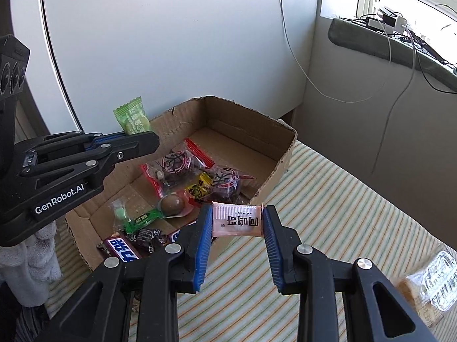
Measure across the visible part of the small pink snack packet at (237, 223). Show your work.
Physical span ≈ 1.9 cm
Edges: (237, 204), (237, 236)
Span in the image = 236 - 204 = 32 px
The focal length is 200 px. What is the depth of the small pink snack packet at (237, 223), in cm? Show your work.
Distance from the camera = focal length · physical span / span in the image = 200 · 1.9 / 32 = 11.9 cm
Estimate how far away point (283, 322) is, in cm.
14.2
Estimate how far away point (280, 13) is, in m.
0.358
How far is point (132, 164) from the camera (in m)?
0.248
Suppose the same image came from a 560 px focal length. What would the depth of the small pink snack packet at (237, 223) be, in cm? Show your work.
Distance from the camera = focal length · physical span / span in the image = 560 · 1.9 / 32 = 33.2 cm
